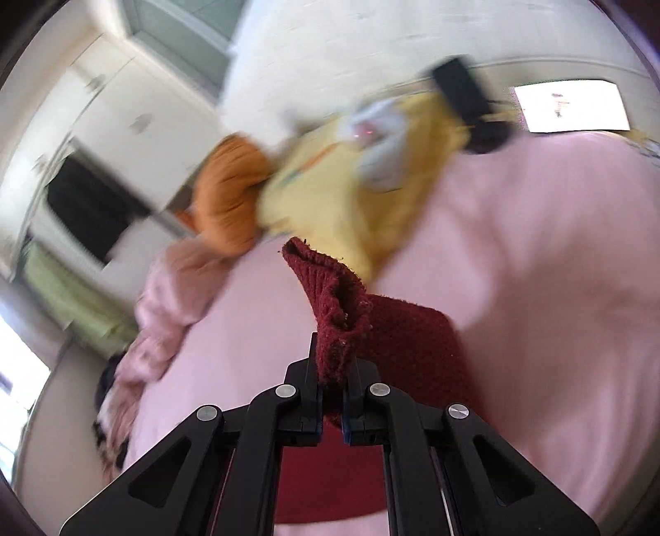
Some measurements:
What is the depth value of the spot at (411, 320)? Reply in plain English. 0.143 m, roughly.
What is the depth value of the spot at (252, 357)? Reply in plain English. 0.421 m, roughly.
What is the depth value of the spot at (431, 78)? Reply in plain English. 0.218 m, roughly.
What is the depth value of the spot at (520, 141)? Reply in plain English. 0.217 m, roughly.
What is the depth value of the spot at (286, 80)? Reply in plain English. 0.559 m, roughly.
